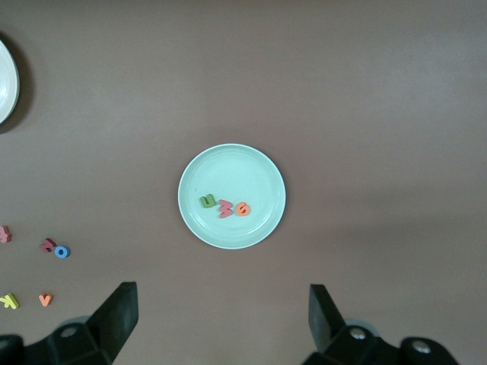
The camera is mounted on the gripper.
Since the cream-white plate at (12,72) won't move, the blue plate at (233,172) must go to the left in the image to meet it.
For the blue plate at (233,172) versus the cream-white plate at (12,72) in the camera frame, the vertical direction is down.
